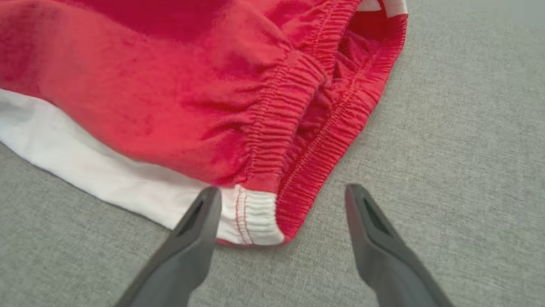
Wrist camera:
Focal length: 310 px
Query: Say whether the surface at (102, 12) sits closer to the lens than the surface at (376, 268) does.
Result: nope
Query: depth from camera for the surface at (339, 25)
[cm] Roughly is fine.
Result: Approximately 18cm.
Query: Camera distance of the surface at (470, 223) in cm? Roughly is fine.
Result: Close to 14cm.
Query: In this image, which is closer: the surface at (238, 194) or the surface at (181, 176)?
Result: The surface at (238, 194).
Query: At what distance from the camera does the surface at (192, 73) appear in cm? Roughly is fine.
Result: Looks like 15cm.
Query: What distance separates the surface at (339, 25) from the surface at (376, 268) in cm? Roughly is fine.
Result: My estimate is 14cm.
